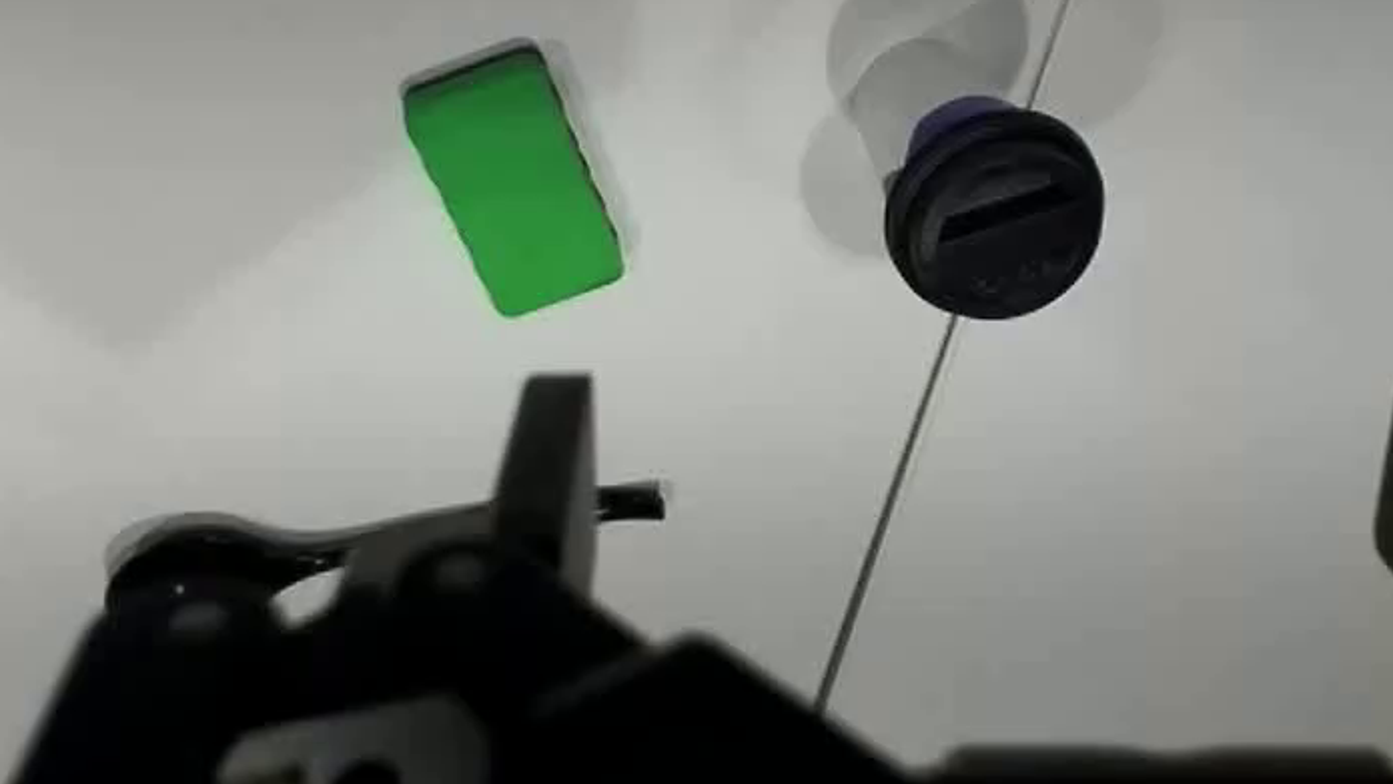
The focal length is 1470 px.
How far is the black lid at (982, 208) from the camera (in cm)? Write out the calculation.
True size ≈ 7.9 cm
Opposite edges: (888, 179), (1097, 245)
Size in the image = √((1097 − 888)² + (245 − 179)²) = 219 px
Depth = focal length × true size / size in the image = 1470 × 7.9 / 219 = 53.0 cm
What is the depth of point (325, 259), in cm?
58.6
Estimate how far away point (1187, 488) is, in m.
0.763
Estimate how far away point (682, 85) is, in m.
0.573
